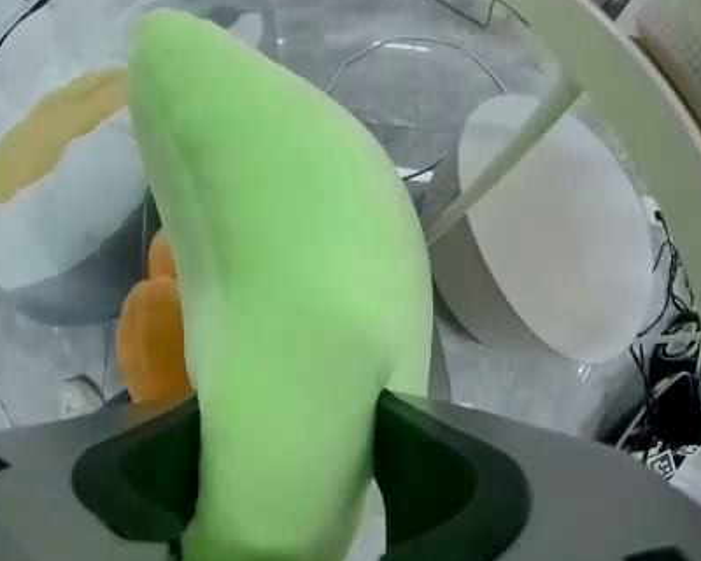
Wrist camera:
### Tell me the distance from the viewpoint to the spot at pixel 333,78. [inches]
23.0 in.

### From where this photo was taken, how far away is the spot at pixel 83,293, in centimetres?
27.1 cm.

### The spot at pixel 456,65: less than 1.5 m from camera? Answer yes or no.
Yes.

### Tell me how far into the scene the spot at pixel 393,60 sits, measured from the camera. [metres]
0.627 m.

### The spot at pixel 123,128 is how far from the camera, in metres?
0.239 m.

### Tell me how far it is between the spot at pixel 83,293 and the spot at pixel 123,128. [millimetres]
250 mm.

